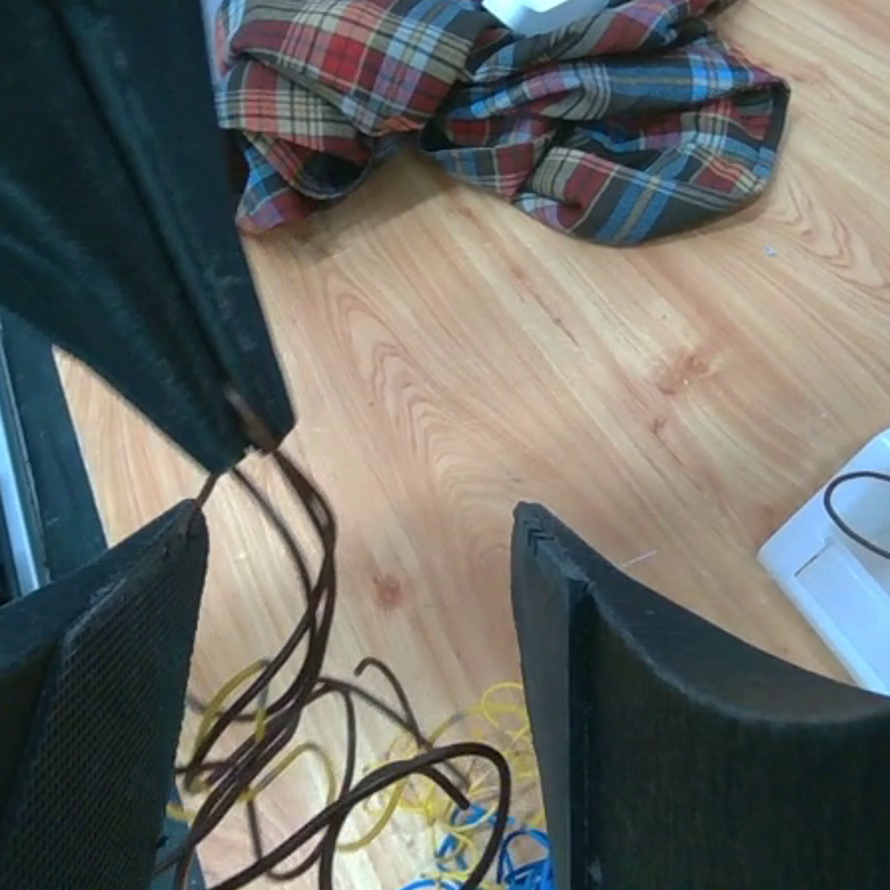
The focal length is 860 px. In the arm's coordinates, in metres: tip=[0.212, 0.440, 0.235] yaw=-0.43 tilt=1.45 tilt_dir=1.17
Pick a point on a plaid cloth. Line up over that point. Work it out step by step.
Plaid cloth: pixel (605, 118)
Going straight down, the gripper lands at: (511, 770)
Offset right in the image ≈ 0.075 m
Offset up in the image ≈ 0.302 m
Image right, in the arm's axes = (cos(yaw), sin(yaw)) = (cos(-0.43), sin(-0.43)) = (0.909, -0.417)
Image up, in the arm's axes = (-sin(yaw), cos(yaw)) = (0.417, 0.909)
Move = offset right × image right + offset up × image up = 0.075 × (0.909, -0.417) + 0.302 × (0.417, 0.909) = (0.194, 0.243) m
New position = tip + move = (0.212, 0.440) + (0.194, 0.243) = (0.406, 0.683) m
Distance to move = √(0.194² + 0.243²) = 0.311 m
Already lined up (within 0.02 m)? 0.311 ≥ 0.02, so no
